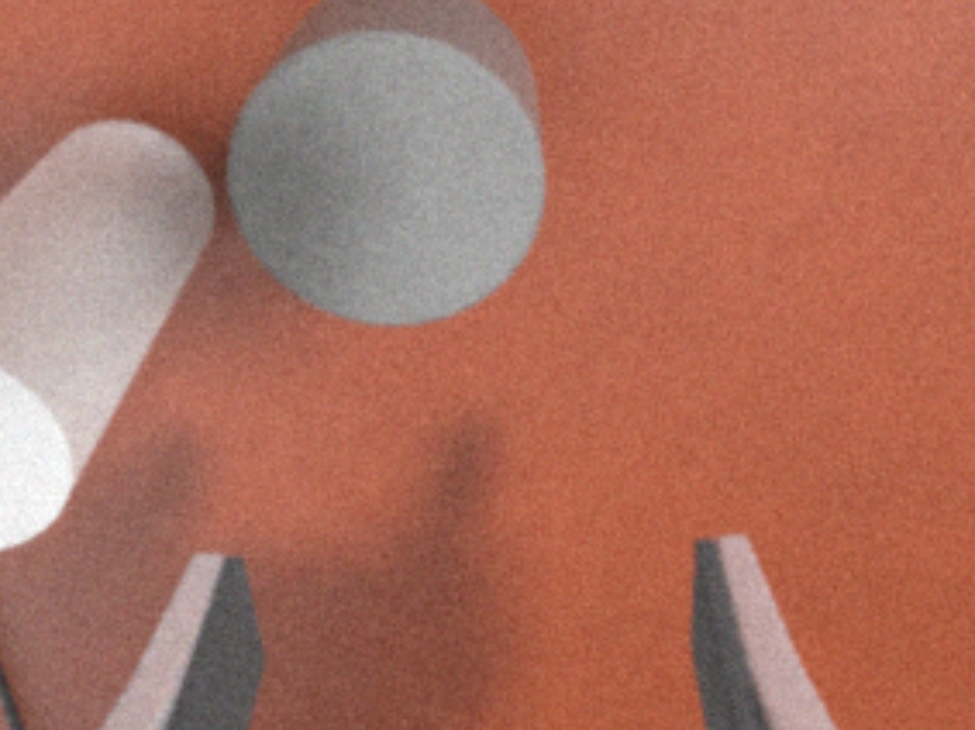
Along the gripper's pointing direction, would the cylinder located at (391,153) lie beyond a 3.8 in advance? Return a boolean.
false
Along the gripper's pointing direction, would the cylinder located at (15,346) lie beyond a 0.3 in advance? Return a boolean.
true
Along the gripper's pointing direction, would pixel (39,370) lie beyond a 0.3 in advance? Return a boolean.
true
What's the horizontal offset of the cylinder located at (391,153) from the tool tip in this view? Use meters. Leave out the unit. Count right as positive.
-0.014
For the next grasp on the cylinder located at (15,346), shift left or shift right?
left
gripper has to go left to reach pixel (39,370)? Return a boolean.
true
